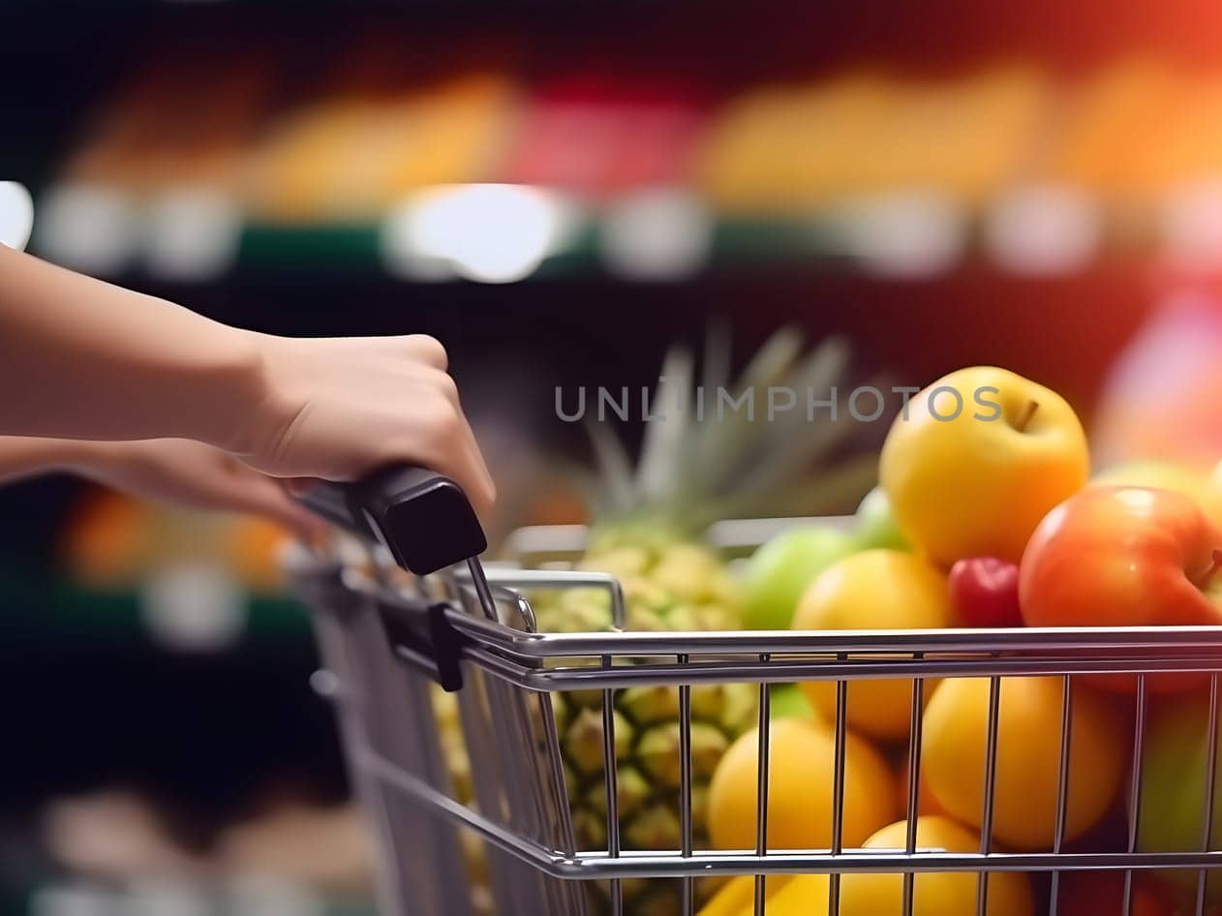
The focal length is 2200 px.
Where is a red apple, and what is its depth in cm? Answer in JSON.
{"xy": [1133, 566], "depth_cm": 80.0}
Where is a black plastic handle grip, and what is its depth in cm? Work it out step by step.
Location: (405, 515)
Edges: (307, 490), (487, 543)
Size in pixels = sqrt((487 - 307)**2 + (543 - 490)**2) = 188 px
Physical size ~ 6.0 cm
Distance = focal length * physical size / size in pixels = 2200 * 6.0 / 188 = 70.2 cm
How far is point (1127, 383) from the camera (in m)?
1.200
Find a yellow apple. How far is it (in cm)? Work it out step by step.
Location: (981, 464)
Edges: (899, 521), (1068, 404)
Size in pixels = sqrt((1068 - 899)**2 + (521 - 404)**2) = 206 px
Physical size ~ 8.4 cm
Distance = focal length * physical size / size in pixels = 2200 * 8.4 / 206 = 89.7 cm
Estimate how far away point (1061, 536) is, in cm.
81.5
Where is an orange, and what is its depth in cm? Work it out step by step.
Location: (1023, 757)
Edges: (924, 735), (1122, 777)
Size in pixels = sqrt((1122 - 924)**2 + (777 - 735)**2) = 202 px
Physical size ~ 7.4 cm
Distance = focal length * physical size / size in pixels = 2200 * 7.4 / 202 = 80.6 cm
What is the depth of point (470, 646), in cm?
79.9
